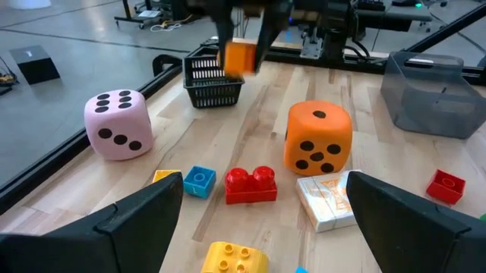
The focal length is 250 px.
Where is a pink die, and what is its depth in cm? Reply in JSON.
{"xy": [117, 120], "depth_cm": 32.4}
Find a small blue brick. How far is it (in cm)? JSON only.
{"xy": [200, 180], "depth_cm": 30.7}
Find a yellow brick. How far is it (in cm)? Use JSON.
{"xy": [231, 258], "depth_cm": 23.1}
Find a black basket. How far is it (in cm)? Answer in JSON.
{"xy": [213, 89], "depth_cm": 45.5}
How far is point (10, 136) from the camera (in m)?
1.815
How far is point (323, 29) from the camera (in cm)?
62.9
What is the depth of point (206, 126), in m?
0.438
